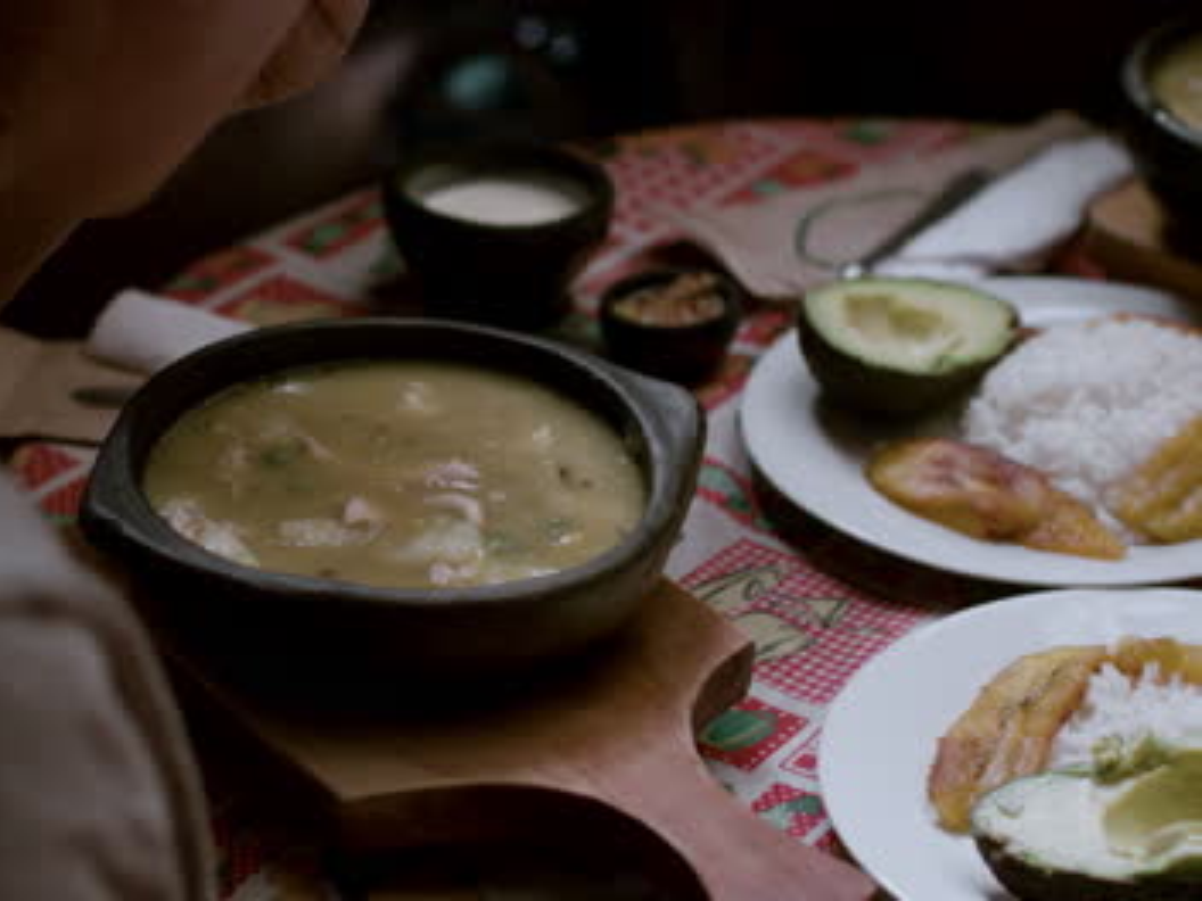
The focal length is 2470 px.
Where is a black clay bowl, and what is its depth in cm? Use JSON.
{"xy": [390, 612], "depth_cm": 82.0}
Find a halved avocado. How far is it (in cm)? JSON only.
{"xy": [903, 342], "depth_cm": 106.1}
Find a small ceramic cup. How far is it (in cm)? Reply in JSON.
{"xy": [496, 230], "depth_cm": 112.5}
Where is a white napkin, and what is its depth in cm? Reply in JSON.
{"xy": [1015, 213], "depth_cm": 119.3}
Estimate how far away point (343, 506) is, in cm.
90.7
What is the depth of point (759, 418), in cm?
105.0
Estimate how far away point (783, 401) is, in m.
1.06
